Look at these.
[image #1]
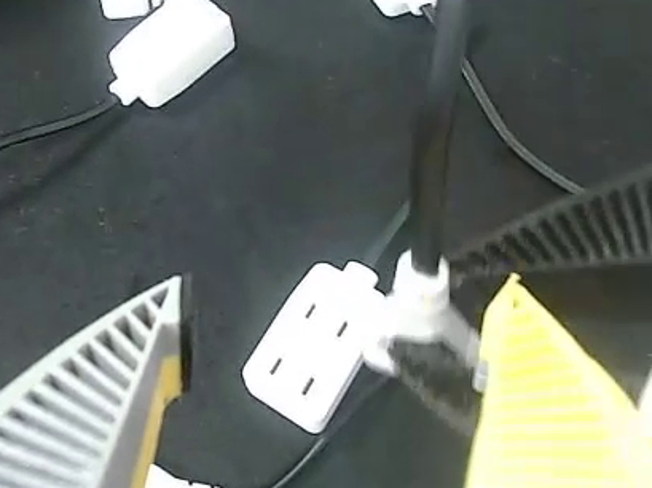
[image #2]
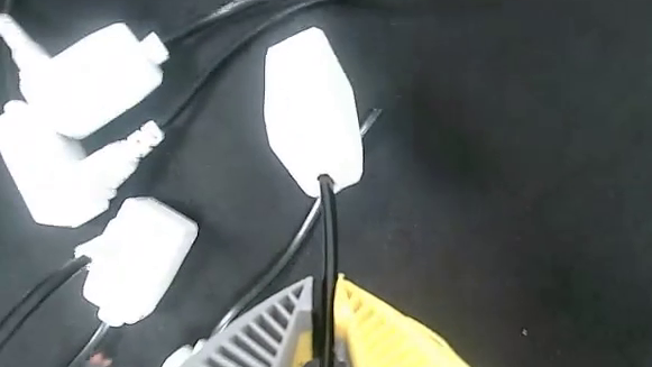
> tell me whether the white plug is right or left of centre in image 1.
left
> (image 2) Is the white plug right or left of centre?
left
